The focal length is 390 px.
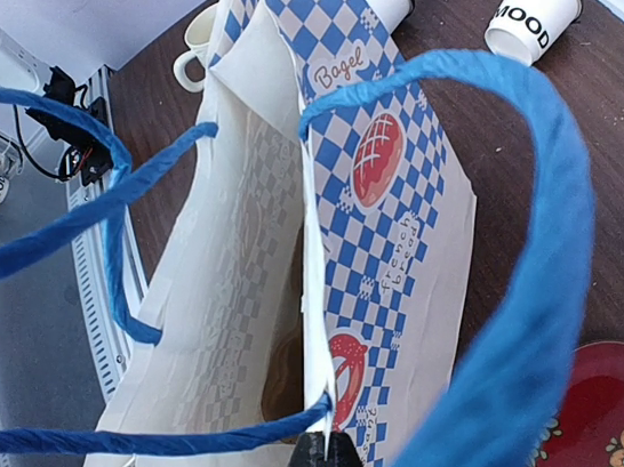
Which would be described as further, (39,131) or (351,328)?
(39,131)

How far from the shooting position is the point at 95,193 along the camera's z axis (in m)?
0.546

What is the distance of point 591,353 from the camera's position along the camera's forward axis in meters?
0.249

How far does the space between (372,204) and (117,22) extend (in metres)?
0.740

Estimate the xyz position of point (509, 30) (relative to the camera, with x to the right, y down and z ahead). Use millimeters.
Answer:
(199, -209, 322)

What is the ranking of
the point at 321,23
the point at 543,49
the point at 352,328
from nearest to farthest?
1. the point at 321,23
2. the point at 352,328
3. the point at 543,49

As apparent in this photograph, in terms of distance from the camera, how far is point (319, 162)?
16.5 centimetres

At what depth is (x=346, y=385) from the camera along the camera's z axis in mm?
189

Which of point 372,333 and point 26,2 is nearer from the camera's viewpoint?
point 372,333

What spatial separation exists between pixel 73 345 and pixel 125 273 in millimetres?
143

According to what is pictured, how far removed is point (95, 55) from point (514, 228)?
0.823 m

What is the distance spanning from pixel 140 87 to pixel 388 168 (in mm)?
571

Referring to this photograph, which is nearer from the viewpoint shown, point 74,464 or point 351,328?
point 351,328

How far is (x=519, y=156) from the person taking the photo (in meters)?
0.338

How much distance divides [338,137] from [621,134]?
34.0cm

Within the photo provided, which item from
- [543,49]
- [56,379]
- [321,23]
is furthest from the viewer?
[56,379]

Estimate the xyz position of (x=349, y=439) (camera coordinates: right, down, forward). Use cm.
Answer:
(0.9, 5.0, 8.4)

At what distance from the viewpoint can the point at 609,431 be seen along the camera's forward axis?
0.226 m

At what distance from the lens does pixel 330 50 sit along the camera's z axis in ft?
0.562

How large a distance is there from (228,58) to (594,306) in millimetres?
335

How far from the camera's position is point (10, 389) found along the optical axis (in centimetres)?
49.5

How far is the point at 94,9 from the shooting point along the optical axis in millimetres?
591

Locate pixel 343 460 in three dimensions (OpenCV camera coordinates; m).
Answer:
(0.007, 0.050, 0.075)
